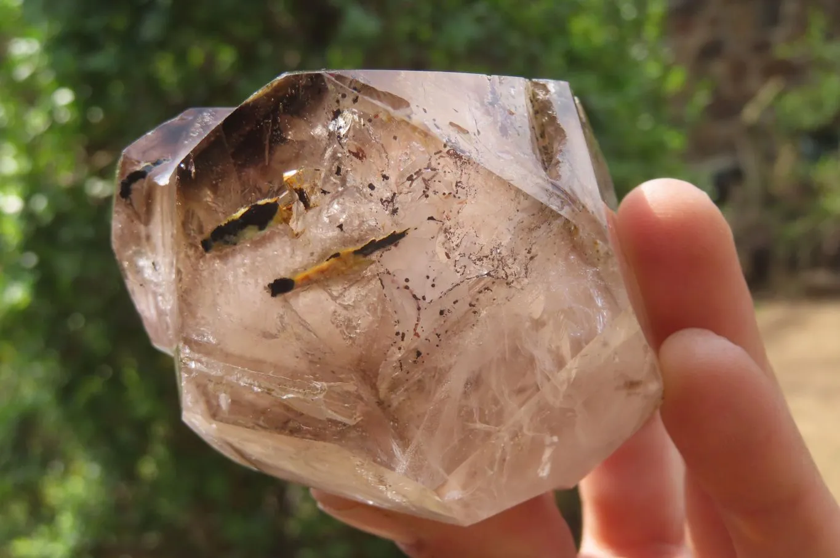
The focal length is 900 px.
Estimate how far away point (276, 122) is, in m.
0.114
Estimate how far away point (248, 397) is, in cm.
12.0
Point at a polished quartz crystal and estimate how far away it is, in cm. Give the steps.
Location: (390, 286)
Opposite edges: (121, 181), (658, 390)
Apparent size = √((658 − 121)² + (390 − 181)²) = 576 px
Actual size ≈ 7.6 cm
Distance = focal length × actual size ÷ apparent size = 900 × 7.6 ÷ 576 = 11.9 cm
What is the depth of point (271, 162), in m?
0.115
